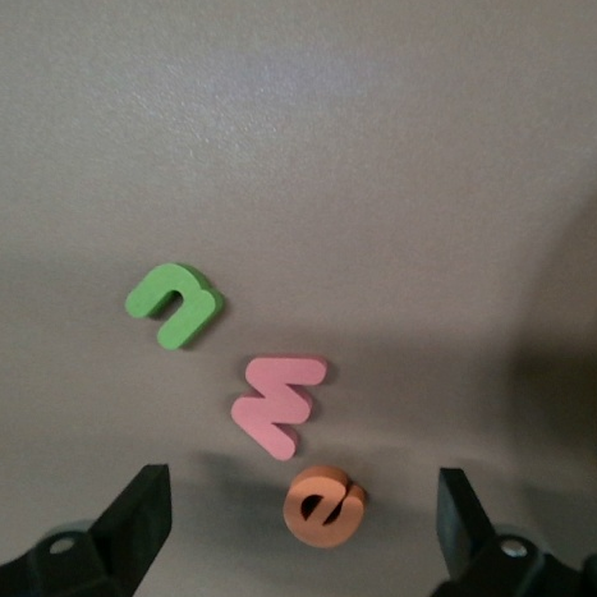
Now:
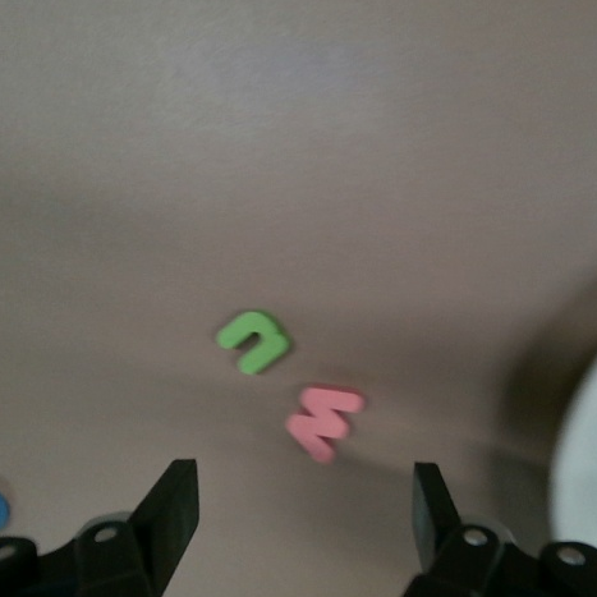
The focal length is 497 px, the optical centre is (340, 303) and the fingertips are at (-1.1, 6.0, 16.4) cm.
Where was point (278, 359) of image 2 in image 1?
[208, 326]
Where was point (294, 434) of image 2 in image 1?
[243, 424]
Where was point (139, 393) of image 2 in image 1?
[39, 393]
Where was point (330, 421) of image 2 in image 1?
[288, 401]
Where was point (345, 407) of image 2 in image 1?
[305, 379]
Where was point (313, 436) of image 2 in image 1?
[268, 424]
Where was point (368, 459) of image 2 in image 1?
[344, 448]
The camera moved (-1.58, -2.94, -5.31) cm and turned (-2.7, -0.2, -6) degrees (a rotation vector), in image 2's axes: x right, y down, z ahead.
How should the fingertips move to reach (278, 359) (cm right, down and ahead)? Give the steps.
In image 1: (208, 326)
Lens distortion: small
Without the rotation = (208, 326) rotated by (2.7, 0.2, 6) degrees = (209, 289)
Shift in y = 289 - 359 = -70 px
Pixels from centre = 289 - 303 = -14 px
Depth = (focal length * move down - pixels from centre * move ahead) / shift = (497 * (-2.94) - (-14) * (-5.31)) / (-70) = (-1461.18 - 74.34) / (-70) = -1535.52 / (-70) = 21.9 cm
Right of the camera = (x - centre x) * depth / focal length = (278 - 340) * 21.9 / 497 = -2.7 cm
Down from the camera = (y - centre y) * depth / focal length = (359 - 303) * 21.9 / 497 = 2.5 cm
From the fingertips = (right, down, depth) - fingertips = (-2.7, 2.5, 21.9) - (-1.1, 6.0, 16.4) = (-1.6, -3.5, 5.5) cm
If I closed now, would that point be between the fingertips? no
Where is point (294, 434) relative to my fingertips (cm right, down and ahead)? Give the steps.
In image 1: (243, 424)
Lens distortion: small
Without the rotation = (243, 424) rotated by (2.7, 0.2, 6) degrees = (235, 389)
Shift in x = 235 - 294 = -59 px
Pixels from centre = 235 - 340 = -105 px
Depth = (focal length * move right - pixels from centre * move ahead) / shift = (497 * (-1.58) - (-105) * (-5.31)) / (-59) = (-785.26 - 557.55) / (-59) = -1342.81 / (-59) = 22.8 cm
Right of the camera = (x - centre x) * depth / focal length = (294 - 340) * 22.8 / 497 = -2.1 cm
Down from the camera = (y - centre y) * depth / focal length = (434 - 303) * 22.8 / 497 = 6.0 cm
From the fingertips = (right, down, depth) - fingertips = (-2.1, 6.0, 22.8) - (-1.1, 6.0, 16.4) = (-1.0, 0.0, 6.4) cm
If I closed now, would that point be between the fingertips? no
